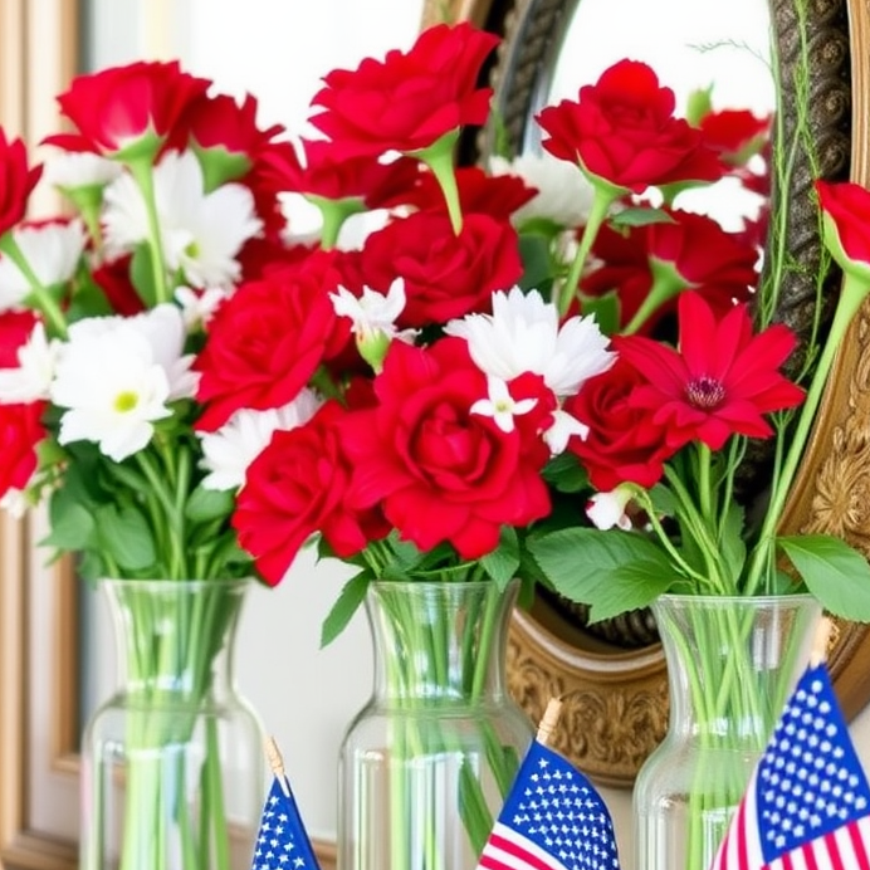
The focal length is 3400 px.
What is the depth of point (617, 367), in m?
1.171
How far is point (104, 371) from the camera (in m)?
1.293
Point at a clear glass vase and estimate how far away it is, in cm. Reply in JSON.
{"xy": [683, 847], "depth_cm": 116.3}
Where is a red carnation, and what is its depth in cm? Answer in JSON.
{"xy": [443, 455], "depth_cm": 112.6}
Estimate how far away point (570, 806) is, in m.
1.164
